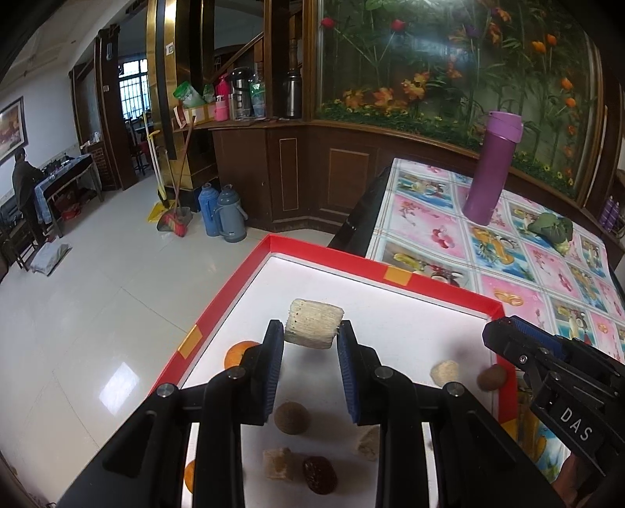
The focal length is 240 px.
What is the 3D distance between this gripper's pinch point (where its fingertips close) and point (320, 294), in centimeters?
9.7

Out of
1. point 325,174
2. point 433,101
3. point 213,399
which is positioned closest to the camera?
point 213,399

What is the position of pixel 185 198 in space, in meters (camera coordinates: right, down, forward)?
(-1.072, -0.567, 1.830)

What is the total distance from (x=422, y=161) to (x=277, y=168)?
842mm

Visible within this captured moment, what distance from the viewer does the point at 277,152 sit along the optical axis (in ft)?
4.244

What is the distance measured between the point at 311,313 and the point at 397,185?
41.0 centimetres

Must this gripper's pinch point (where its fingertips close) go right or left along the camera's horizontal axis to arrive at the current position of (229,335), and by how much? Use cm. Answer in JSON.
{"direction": "left", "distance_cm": 6.6}

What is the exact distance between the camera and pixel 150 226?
1.784 metres

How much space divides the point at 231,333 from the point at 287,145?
1330mm

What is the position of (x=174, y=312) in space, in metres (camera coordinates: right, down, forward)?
(-0.741, 0.260, 1.149)

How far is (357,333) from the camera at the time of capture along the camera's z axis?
19.6cm

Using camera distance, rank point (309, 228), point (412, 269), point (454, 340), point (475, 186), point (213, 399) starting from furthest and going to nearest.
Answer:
1. point (309, 228)
2. point (475, 186)
3. point (412, 269)
4. point (454, 340)
5. point (213, 399)

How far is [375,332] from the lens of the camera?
19.8 centimetres

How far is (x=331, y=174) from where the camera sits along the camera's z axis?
1382 millimetres

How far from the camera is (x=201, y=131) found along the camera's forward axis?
158.1 cm

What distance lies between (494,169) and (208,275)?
1429 millimetres

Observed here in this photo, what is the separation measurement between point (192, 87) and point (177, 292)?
1.405m

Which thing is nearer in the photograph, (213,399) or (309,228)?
(213,399)

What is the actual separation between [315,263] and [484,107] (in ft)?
4.528

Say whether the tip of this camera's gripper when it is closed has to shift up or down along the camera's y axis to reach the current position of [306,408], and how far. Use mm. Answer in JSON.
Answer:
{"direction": "down", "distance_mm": 66}

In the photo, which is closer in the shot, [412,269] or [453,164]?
[412,269]

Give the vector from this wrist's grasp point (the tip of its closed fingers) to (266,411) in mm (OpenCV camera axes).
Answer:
(-14, 14, -62)

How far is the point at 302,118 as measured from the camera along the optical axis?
1241 mm

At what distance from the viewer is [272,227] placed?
1620mm

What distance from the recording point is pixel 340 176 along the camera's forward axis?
1.367 m

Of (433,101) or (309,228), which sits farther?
(309,228)

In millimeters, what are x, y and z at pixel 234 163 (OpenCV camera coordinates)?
(-486, -650, 1398)
